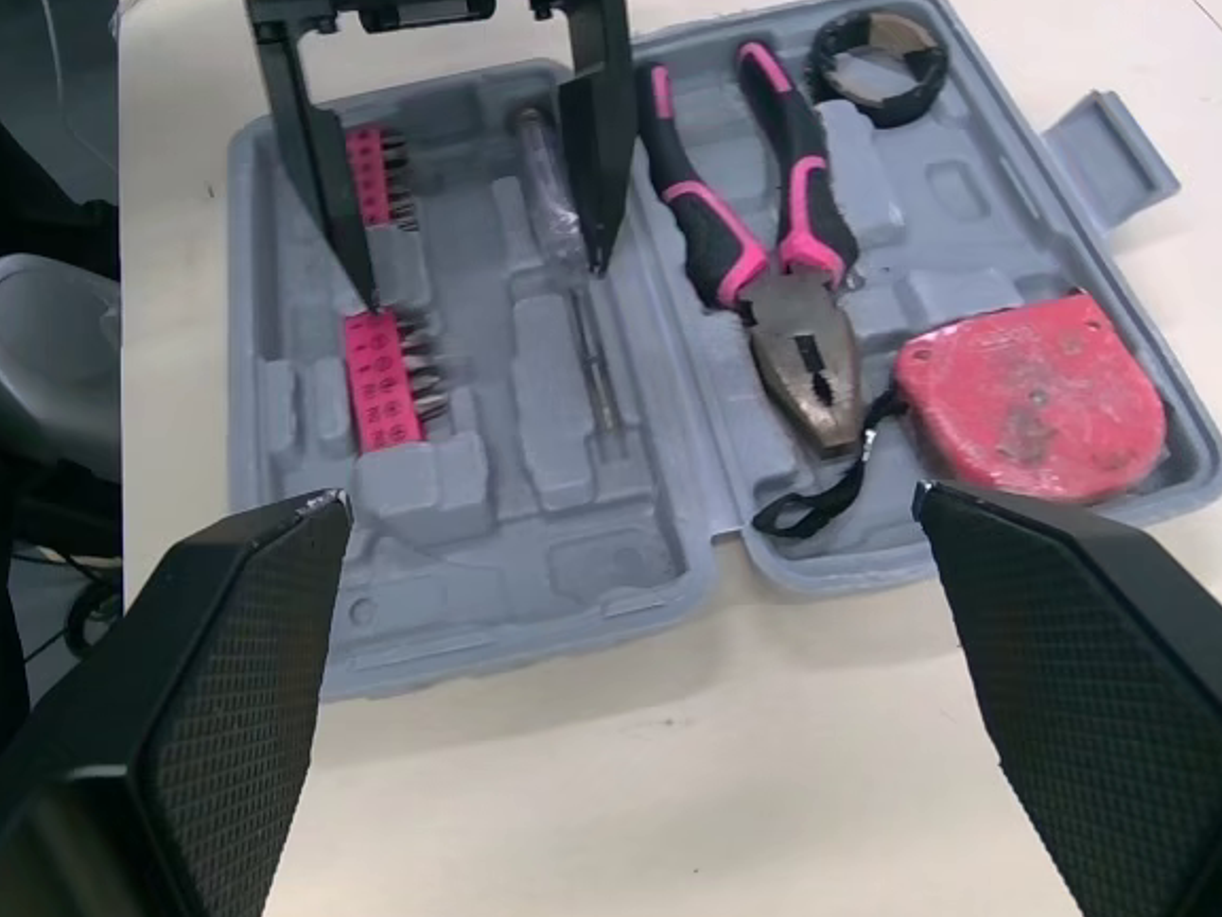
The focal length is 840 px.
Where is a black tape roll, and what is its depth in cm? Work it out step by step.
Location: (892, 32)
Endpoints: (816, 40), (937, 90)
Size in the image = √((937 - 816)² + (90 - 40)²) = 131 px
Actual size ≈ 4.3 cm
Depth = focal length × actual size / size in the image = 840 × 4.3 / 131 = 27.6 cm
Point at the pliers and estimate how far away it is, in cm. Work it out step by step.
Location: (783, 287)
Endpoints: (688, 275), (846, 227)
Size in the image = √((846 - 688)² + (275 - 227)²) = 165 px
Actual size ≈ 4.8 cm
Depth = focal length × actual size / size in the image = 840 × 4.8 / 165 = 24.4 cm
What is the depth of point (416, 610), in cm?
21.2
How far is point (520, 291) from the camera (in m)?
0.251
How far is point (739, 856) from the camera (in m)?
0.185
